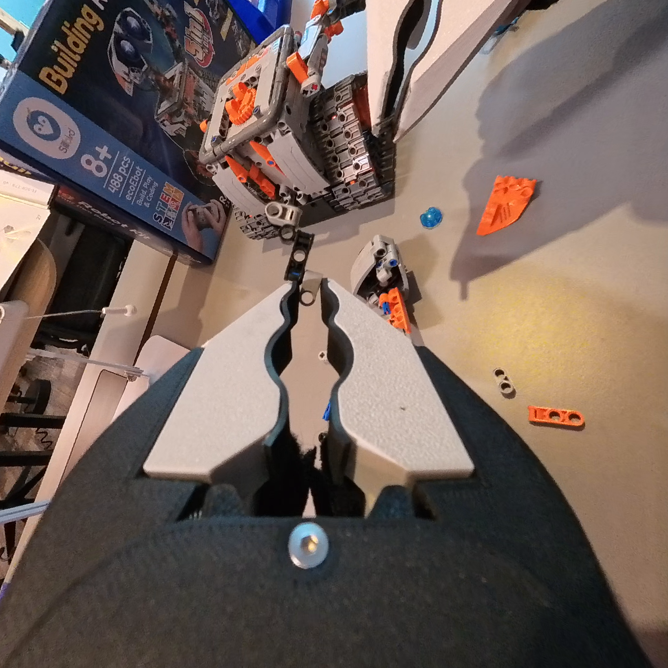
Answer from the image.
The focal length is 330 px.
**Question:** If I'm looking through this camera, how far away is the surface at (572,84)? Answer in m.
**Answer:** 0.227 m.

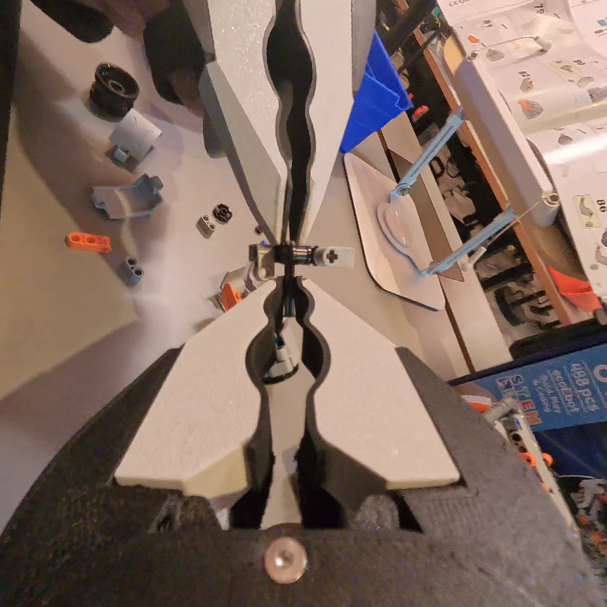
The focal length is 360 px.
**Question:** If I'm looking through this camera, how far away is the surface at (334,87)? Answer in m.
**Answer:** 0.146 m.

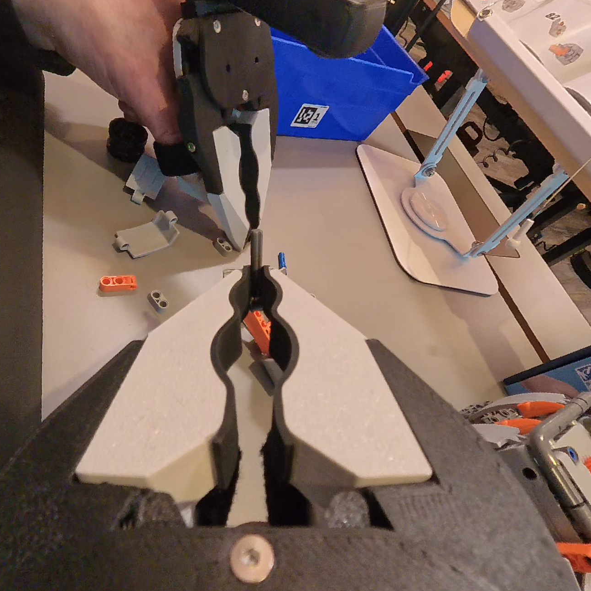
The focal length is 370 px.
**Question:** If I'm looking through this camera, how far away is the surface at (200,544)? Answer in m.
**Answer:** 0.049 m.

